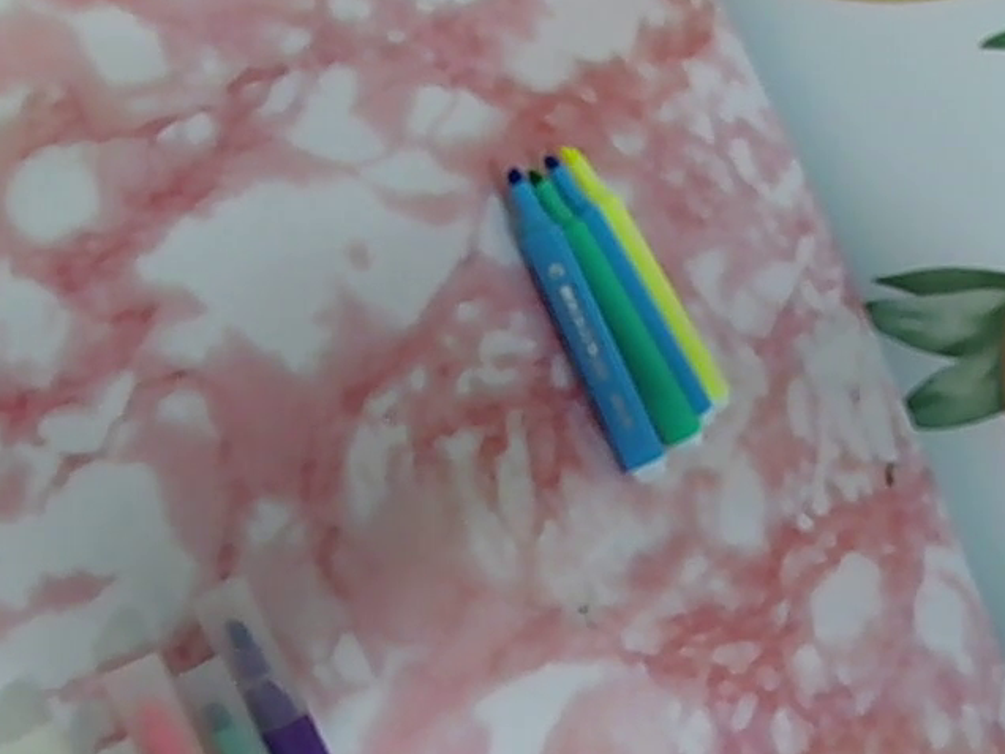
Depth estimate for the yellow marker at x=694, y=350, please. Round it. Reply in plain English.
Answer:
Close to 42 centimeters.
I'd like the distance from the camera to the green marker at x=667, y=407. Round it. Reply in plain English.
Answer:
40 centimeters or so.
